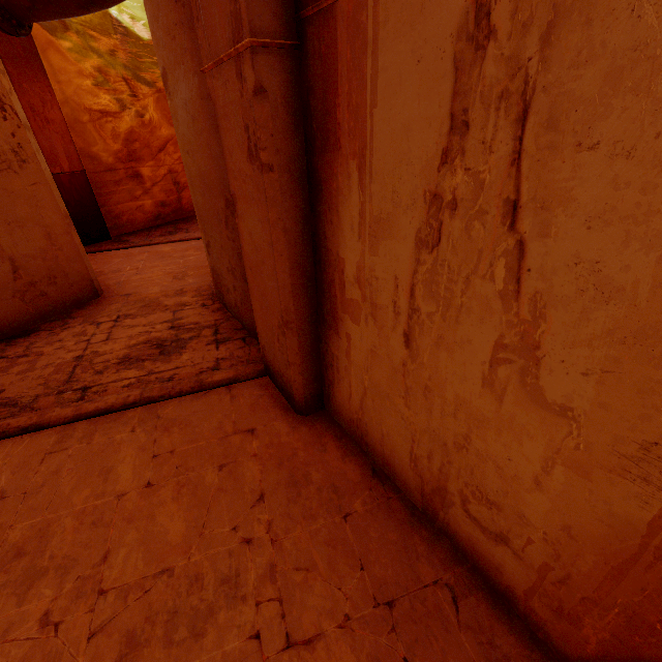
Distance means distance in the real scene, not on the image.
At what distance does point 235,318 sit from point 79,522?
3296 mm

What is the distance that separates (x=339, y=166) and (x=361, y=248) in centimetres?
52

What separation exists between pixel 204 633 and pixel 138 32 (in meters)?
14.9

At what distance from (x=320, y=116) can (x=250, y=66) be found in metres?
0.49

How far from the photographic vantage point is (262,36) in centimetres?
191

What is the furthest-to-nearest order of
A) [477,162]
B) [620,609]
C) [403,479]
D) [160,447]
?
[160,447] > [403,479] > [620,609] > [477,162]

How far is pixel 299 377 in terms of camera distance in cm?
323

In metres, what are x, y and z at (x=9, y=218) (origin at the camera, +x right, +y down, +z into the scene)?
(-4.84, -1.69, 4.99)

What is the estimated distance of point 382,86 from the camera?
160 centimetres

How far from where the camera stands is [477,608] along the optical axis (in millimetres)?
2062

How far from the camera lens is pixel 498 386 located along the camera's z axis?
160 cm

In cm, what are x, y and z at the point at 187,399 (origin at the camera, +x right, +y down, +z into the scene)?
(-165, 79, 381)

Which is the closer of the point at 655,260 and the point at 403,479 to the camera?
the point at 655,260

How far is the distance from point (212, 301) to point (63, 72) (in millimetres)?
8505

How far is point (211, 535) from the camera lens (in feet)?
8.24

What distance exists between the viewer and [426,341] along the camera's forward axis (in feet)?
6.29

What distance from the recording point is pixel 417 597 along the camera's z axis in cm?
212

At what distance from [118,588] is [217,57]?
3750mm

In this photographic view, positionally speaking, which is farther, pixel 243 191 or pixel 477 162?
pixel 243 191

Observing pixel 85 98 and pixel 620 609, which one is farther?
pixel 85 98

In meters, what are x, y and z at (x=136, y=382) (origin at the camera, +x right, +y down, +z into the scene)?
(-2.43, 0.64, 4.12)

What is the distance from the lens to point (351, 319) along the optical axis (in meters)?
2.54

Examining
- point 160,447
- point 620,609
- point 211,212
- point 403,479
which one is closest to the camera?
point 620,609
